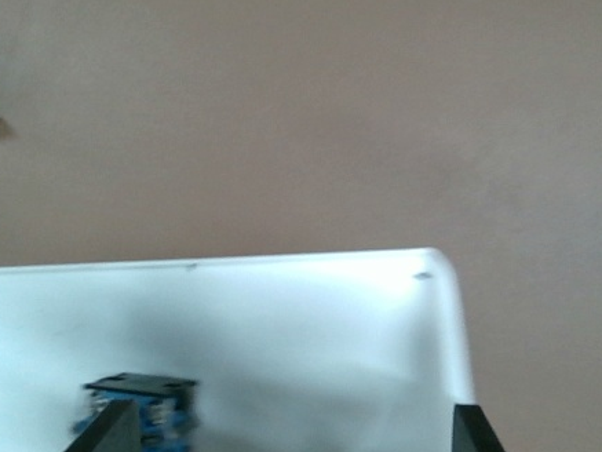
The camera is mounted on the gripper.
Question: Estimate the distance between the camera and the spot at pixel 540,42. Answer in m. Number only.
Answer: 0.401

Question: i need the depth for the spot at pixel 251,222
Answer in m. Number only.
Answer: 0.433

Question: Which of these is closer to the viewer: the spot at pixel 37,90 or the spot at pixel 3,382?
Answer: spot at pixel 3,382

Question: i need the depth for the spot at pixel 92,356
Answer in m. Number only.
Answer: 0.238

